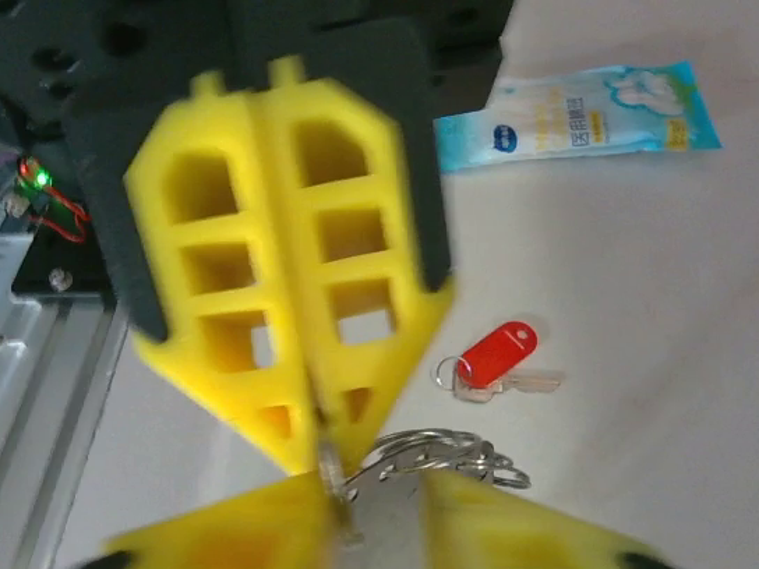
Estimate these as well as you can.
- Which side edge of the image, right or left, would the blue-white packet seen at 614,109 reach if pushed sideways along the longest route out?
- Left
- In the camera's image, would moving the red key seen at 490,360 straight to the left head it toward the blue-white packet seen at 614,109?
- No
